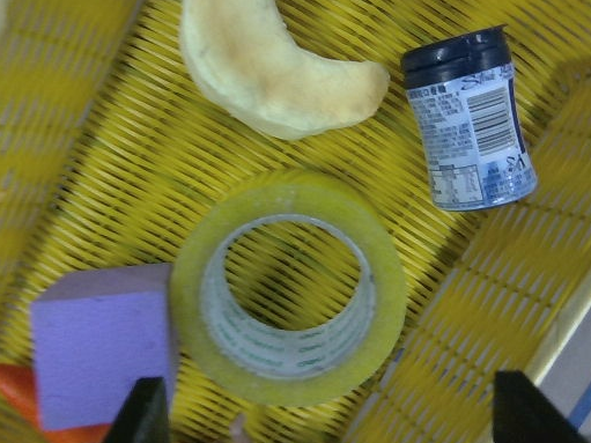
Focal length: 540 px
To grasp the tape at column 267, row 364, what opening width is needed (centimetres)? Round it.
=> Around 11 centimeters across.
